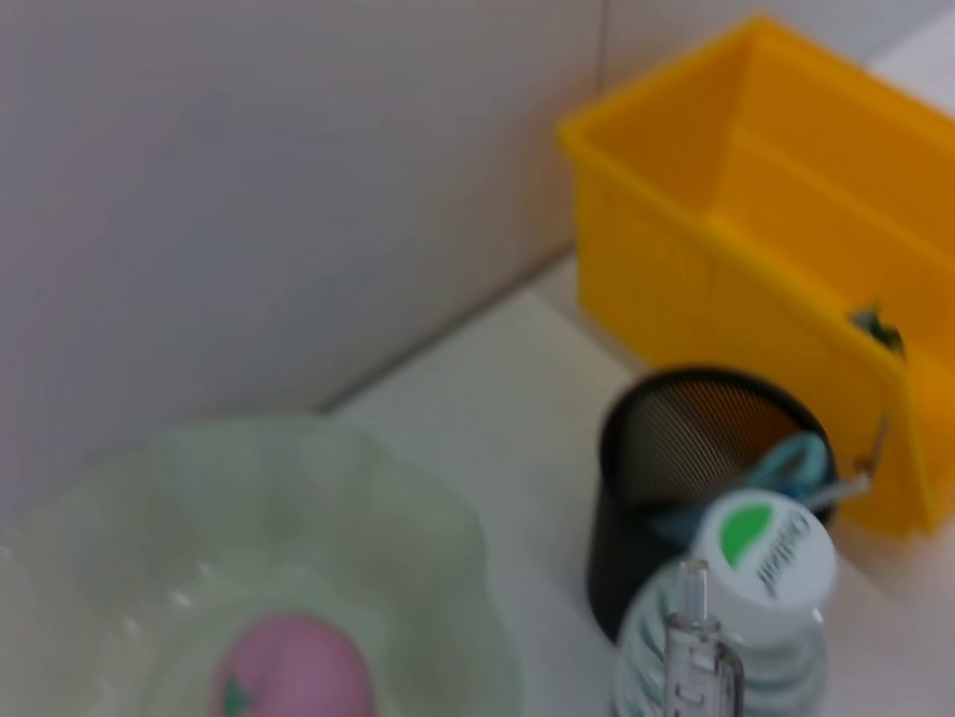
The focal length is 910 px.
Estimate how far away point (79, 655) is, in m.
0.37
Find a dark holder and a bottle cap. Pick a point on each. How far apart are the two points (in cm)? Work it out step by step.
Dark holder: pixel (688, 432), depth ≈ 37.6 cm
Bottle cap: pixel (767, 551), depth ≈ 21.7 cm
Offset across the image ≈ 2.6 cm
Depth offset = 37.6 - 21.7 = 15.9 cm
Distance = √(offset across the image² + depth offset²) = √(2.6² + 15.9²) = 16.1 cm
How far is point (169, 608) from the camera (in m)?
0.40
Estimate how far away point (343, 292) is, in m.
0.43
